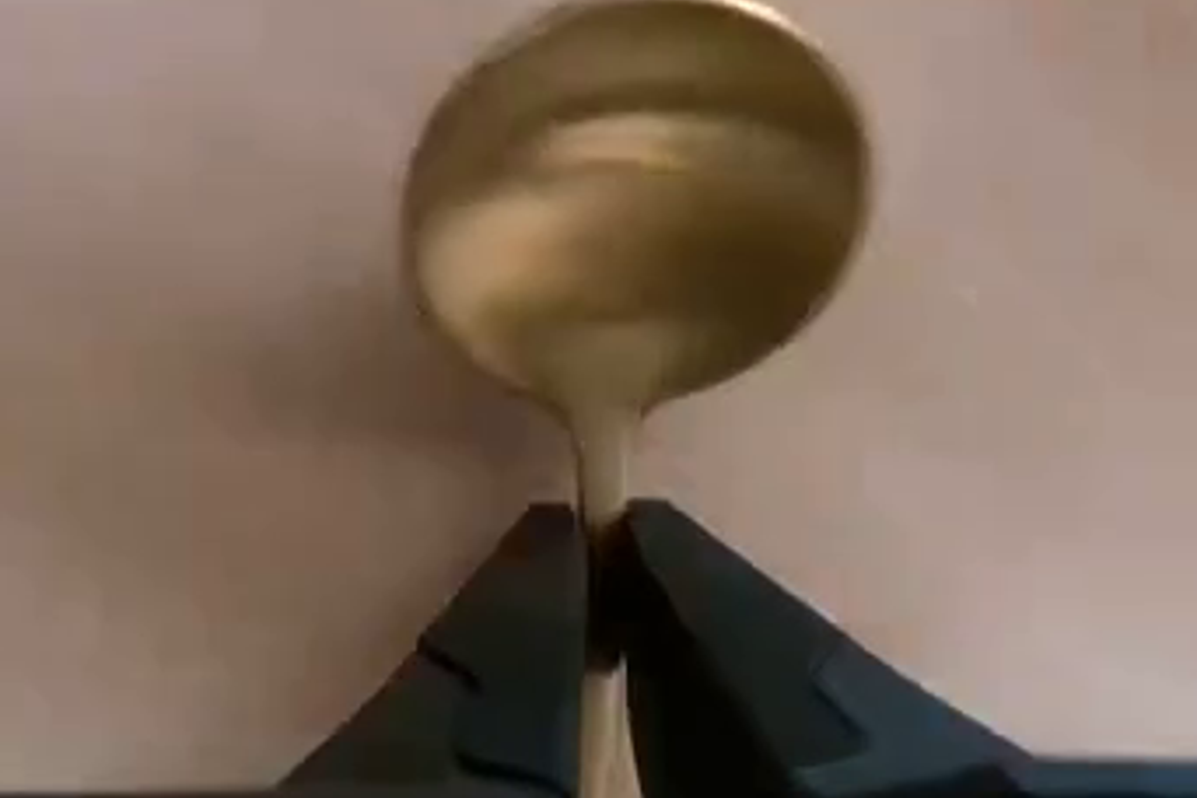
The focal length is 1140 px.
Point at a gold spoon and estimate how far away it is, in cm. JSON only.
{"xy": [638, 166], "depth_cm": 9.8}
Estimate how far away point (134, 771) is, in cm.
10.9
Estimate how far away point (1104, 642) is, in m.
0.120
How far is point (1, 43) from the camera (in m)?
0.095
